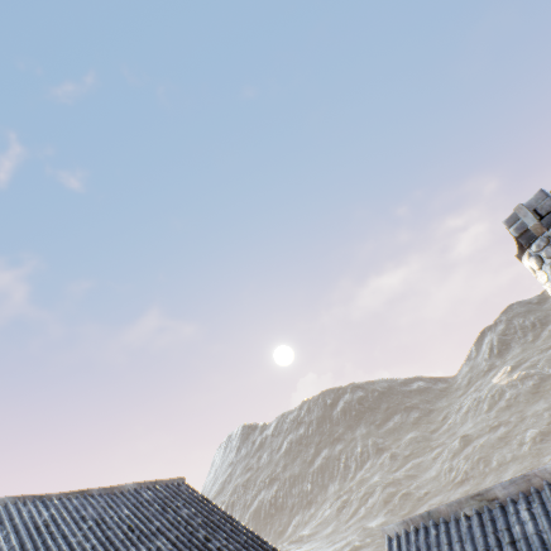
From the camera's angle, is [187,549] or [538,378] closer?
[187,549]

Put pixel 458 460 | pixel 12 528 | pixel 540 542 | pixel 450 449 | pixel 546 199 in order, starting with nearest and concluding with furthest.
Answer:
pixel 546 199, pixel 540 542, pixel 12 528, pixel 458 460, pixel 450 449

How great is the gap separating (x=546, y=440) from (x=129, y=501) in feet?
187

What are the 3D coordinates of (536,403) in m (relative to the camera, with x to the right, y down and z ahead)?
(37.93, 19.46, 64.31)

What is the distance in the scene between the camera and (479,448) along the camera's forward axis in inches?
2321

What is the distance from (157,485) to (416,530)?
6414 mm

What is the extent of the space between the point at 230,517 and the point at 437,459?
222 ft

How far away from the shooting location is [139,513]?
8.57 metres

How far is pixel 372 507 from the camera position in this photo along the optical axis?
60875 millimetres

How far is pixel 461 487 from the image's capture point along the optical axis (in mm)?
52835

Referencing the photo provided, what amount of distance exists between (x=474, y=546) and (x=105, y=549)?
623cm

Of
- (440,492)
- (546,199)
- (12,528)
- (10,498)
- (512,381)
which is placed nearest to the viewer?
(546,199)

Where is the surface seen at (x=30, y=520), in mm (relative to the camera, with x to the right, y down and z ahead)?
(-4941, 4935, 7286)

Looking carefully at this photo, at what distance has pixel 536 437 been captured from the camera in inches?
2074

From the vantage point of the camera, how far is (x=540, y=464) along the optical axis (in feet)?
154

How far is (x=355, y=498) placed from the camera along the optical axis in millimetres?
67082

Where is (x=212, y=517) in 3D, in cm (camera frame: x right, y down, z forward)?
(-153, 574, 909)

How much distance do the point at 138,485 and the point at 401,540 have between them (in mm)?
6398

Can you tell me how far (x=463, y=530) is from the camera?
21.3 ft

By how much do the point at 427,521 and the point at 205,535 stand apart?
4417mm

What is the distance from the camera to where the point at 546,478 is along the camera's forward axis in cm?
611

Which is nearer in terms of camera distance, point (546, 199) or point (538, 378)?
point (546, 199)
